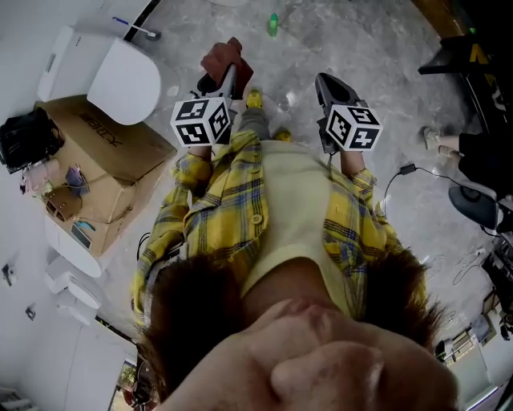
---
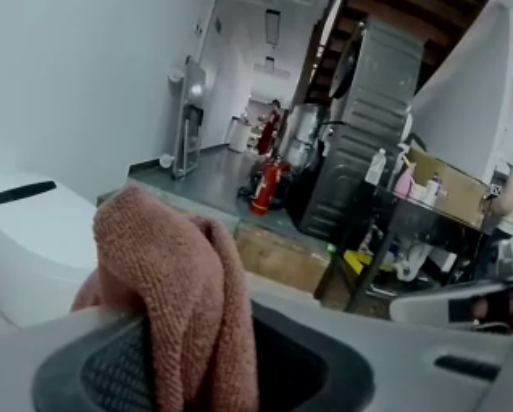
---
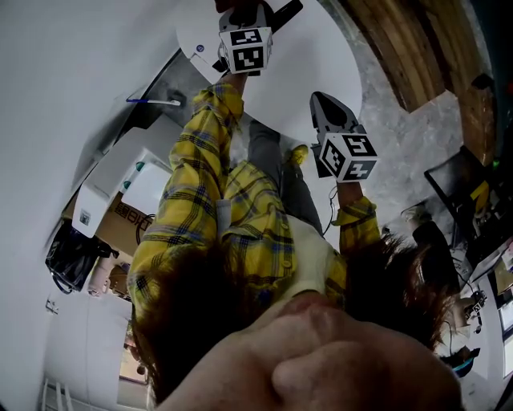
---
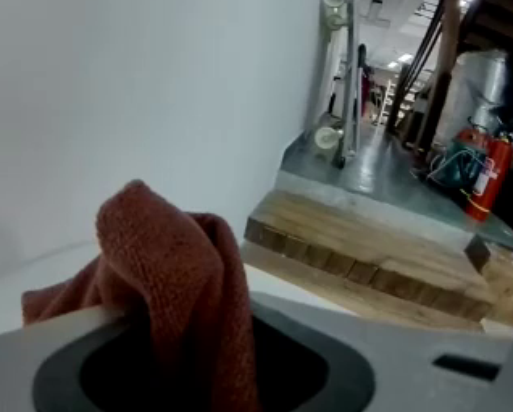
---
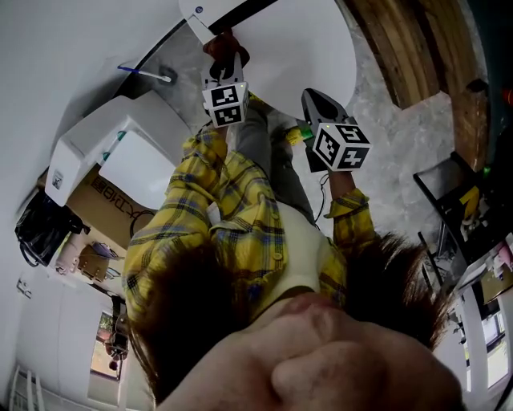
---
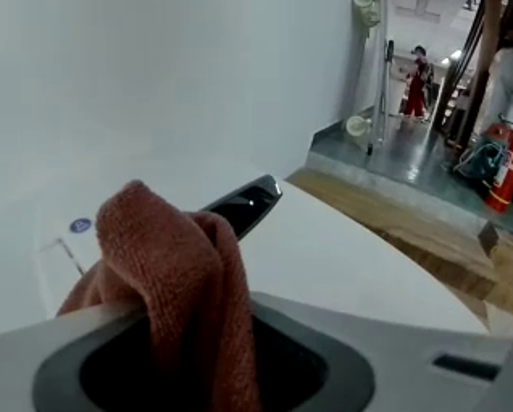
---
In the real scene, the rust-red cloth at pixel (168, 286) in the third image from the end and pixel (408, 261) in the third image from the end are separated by 41.1 in, point to point.
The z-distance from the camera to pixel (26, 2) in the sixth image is 5.5 in.
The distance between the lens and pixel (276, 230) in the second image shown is 72.0 in.
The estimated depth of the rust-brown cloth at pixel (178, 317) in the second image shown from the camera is 3.0 in.
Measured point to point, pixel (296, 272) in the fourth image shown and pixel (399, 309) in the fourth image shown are 15.3 in apart.
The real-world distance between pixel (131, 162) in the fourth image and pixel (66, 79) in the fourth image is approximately 4.8 in.
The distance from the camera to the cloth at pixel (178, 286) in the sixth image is 3.0 in.
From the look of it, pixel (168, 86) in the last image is 15.3 in from the camera.
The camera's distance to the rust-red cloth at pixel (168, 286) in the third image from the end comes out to 2.9 in.
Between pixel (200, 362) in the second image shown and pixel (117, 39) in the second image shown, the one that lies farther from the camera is pixel (117, 39) in the second image shown.
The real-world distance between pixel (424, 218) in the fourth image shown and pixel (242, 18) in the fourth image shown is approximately 44.2 in.
